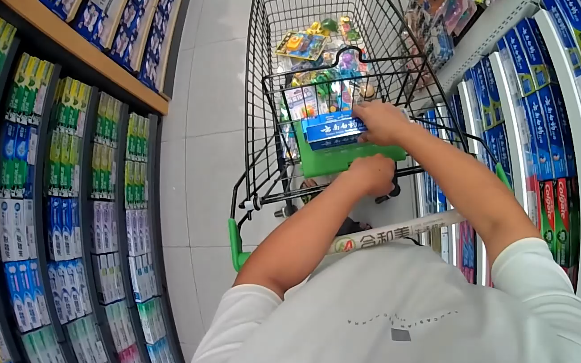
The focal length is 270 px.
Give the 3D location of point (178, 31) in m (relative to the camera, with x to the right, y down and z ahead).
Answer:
(-0.781, -0.978, 1.511)

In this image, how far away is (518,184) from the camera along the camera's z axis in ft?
1.689

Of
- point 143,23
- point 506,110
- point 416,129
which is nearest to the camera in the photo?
point 416,129

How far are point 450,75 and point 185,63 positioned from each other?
1.494m

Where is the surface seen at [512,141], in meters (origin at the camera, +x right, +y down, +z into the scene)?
(0.572, -0.110, 0.533)

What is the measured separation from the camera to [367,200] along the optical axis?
1282mm

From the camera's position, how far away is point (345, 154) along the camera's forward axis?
660mm

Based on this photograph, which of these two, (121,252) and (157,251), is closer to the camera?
(121,252)

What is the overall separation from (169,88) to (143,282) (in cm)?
110.6

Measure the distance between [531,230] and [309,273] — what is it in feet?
1.021

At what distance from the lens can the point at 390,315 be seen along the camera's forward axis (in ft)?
0.755

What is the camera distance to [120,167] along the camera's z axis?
1.151m

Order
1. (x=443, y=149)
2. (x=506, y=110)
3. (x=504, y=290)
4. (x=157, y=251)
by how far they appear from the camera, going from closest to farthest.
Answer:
(x=504, y=290), (x=443, y=149), (x=506, y=110), (x=157, y=251)

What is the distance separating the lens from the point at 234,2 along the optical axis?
63.69 inches

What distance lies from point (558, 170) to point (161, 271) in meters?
1.761

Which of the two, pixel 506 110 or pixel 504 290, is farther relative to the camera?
pixel 506 110

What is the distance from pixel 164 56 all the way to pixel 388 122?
148.0cm

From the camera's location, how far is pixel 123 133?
1163 mm

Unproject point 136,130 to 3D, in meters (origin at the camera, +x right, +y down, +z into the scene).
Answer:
(-0.821, -0.262, 1.257)

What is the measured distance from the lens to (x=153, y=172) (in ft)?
4.562

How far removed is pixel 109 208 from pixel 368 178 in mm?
1195

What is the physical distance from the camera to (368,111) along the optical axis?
1.578 ft

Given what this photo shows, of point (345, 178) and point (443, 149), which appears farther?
point (345, 178)
